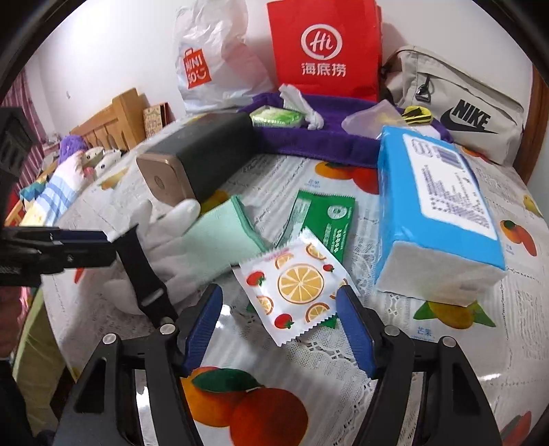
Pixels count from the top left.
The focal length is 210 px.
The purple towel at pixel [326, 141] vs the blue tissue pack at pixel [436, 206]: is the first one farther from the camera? Yep
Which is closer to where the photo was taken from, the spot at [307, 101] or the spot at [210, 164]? The spot at [210, 164]
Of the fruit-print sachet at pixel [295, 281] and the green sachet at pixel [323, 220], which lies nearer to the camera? The fruit-print sachet
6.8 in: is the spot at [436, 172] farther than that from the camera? Nope
